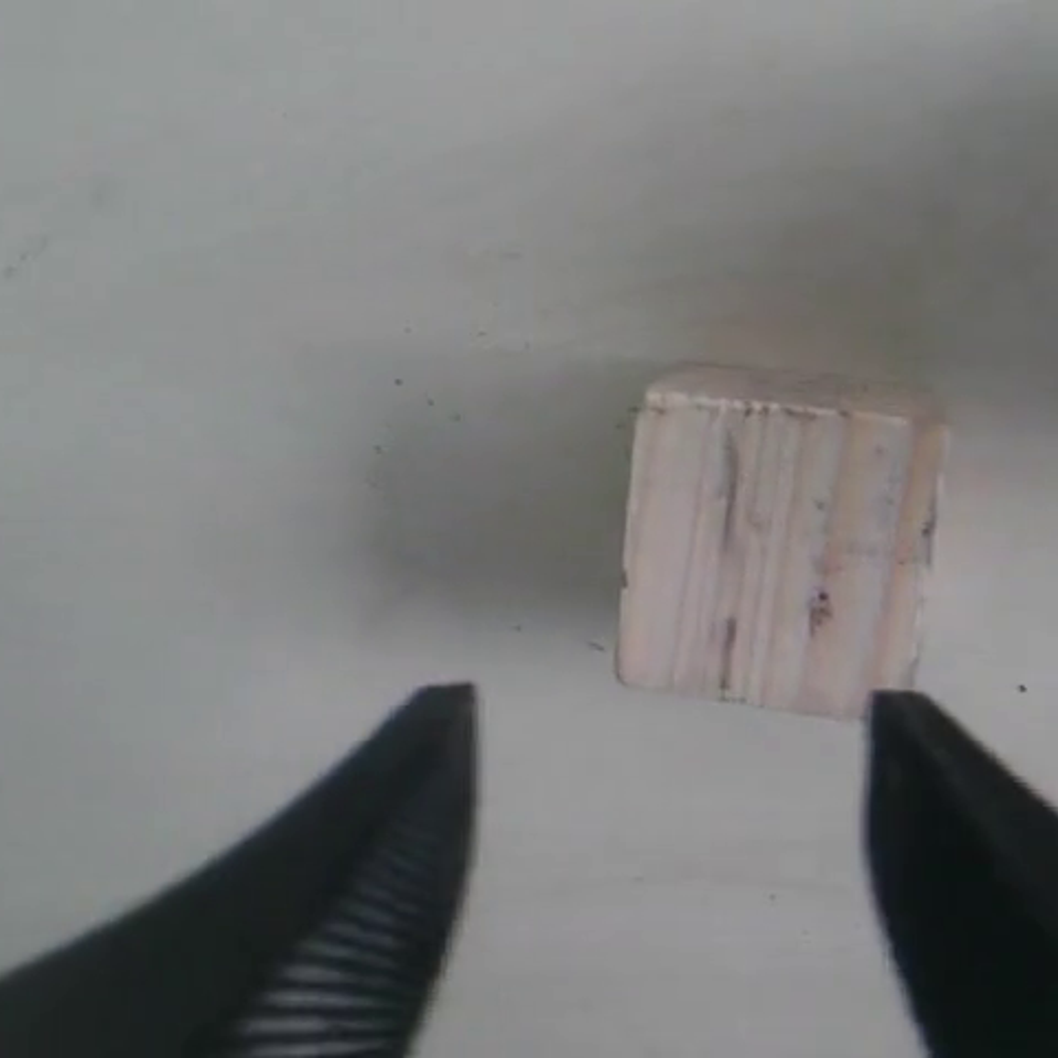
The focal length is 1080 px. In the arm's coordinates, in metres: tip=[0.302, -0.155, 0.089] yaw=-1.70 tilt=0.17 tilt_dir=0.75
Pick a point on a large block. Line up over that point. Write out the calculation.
Large block: at (785, 490)
Going straight down, the gripper lands at: (727, 590)
Offset right in the picture ≈ 0.009 m
Offset up in the picture ≈ 0.016 m
Picture right, in the arm's axes = (cos(yaw), sin(yaw)) = (cos(-1.70), sin(-1.70)) = (-0.129, -0.992)
Picture up, in the arm's axes = (-sin(yaw), cos(yaw)) = (0.992, -0.129)
Move = offset right × picture right + offset up × picture up = 0.009 × (-0.129, -0.992) + 0.016 × (0.992, -0.129) = (0.015, -0.011) m
Goal = tip + move = (0.302, -0.155) + (0.015, -0.011) = (0.317, -0.166) m
Distance to move = √(0.015² + (-0.011)²) = 0.019 m
Lined up before moving (within 0.02 m)? 0.019 < 0.02, so yes
